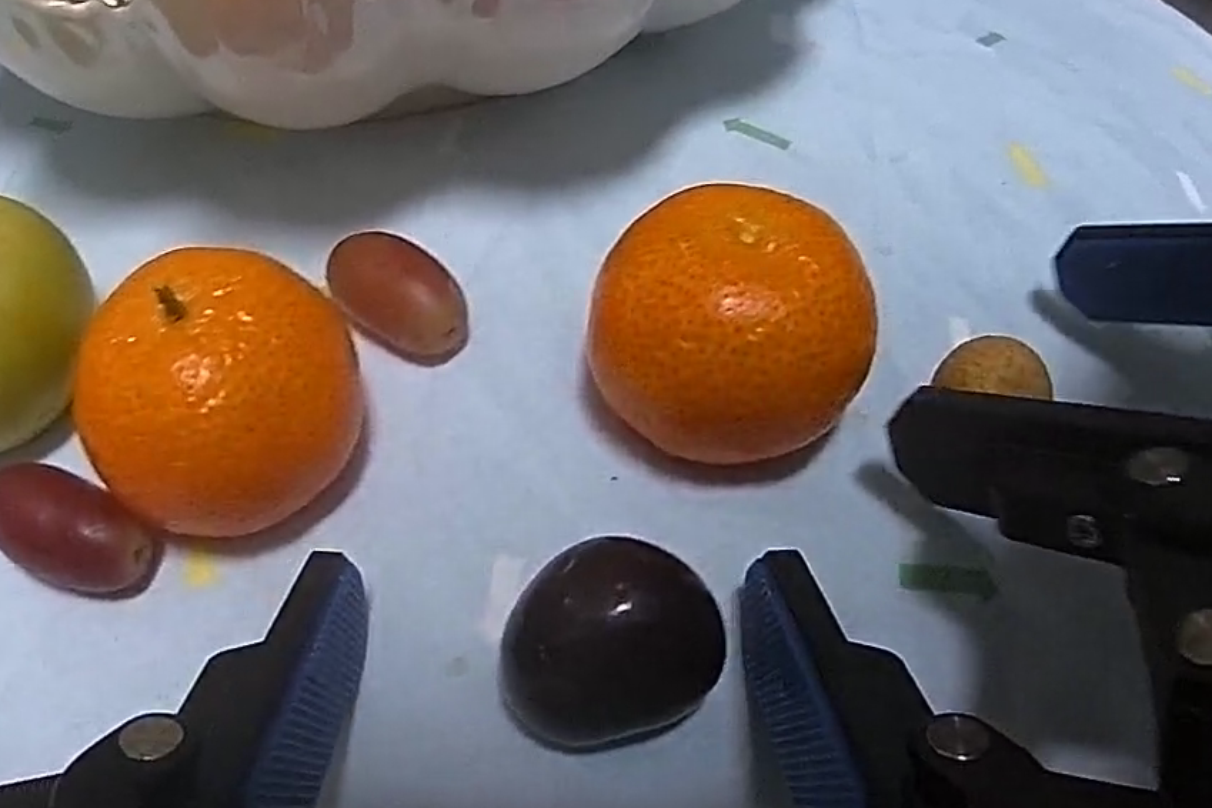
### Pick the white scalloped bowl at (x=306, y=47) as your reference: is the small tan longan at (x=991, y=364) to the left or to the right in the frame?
right

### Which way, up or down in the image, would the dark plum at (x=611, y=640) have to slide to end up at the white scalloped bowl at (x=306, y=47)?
up

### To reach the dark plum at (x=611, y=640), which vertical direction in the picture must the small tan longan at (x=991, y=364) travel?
down

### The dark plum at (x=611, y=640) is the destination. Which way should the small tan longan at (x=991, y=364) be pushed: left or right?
left

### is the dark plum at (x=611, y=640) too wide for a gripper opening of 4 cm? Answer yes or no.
No.

